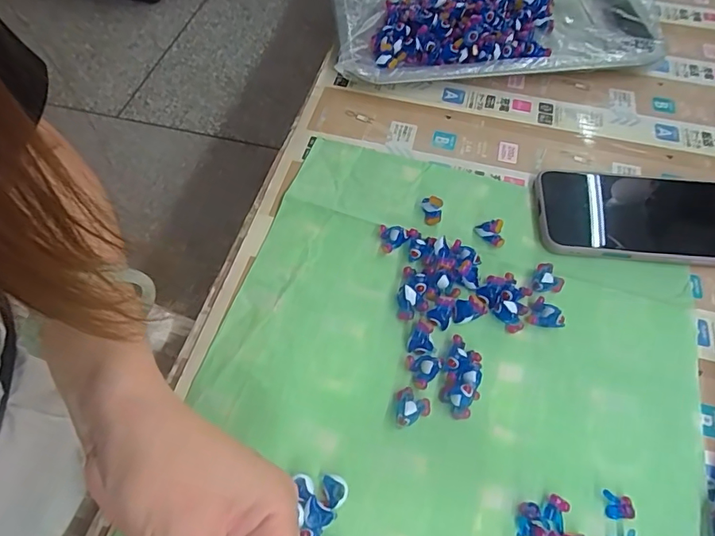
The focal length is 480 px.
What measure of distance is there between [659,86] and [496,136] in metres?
0.185

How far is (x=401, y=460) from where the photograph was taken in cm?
28.2

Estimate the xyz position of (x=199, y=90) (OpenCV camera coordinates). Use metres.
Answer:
(-0.534, -0.604, 1.603)

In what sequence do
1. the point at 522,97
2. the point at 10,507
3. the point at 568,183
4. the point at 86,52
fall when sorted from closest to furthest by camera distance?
the point at 10,507
the point at 568,183
the point at 522,97
the point at 86,52

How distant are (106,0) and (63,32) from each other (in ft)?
0.856

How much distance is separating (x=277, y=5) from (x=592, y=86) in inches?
78.62

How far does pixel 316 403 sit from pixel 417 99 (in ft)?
0.950

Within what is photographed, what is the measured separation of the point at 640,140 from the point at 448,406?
30.3cm

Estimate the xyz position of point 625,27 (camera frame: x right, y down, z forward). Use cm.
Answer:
(27.3, -24.5, 47.2)

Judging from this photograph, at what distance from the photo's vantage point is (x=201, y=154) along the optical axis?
4.707ft

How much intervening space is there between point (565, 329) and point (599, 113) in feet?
0.752

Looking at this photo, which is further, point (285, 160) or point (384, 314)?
point (285, 160)

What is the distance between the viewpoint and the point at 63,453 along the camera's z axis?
314 millimetres

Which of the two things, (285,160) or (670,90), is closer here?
(285,160)

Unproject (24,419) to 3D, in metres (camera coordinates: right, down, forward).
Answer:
(-0.210, 0.095, 0.311)

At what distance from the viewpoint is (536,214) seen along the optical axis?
0.367 meters

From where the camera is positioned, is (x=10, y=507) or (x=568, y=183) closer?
(x=10, y=507)

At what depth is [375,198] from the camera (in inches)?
14.75

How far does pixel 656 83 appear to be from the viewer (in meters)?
0.456

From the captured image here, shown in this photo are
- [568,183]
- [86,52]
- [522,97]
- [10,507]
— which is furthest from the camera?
[86,52]

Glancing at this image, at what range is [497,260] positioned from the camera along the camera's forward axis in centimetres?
34.8

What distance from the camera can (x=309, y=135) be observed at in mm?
411

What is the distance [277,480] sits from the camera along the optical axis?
195 mm
